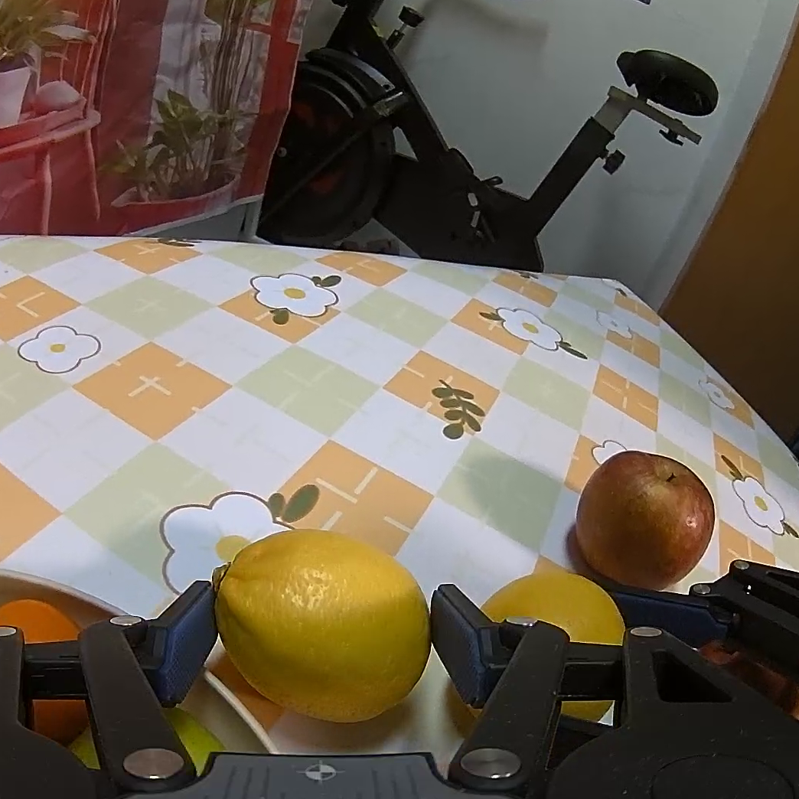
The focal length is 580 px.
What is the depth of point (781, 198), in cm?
55.1
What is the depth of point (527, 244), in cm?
109.3
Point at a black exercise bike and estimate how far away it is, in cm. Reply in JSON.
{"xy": [339, 172], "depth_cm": 121.5}
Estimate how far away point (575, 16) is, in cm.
94.9
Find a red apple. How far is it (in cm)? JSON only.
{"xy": [645, 517], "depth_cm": 20.7}
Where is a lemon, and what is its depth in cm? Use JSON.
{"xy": [322, 621], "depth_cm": 13.1}
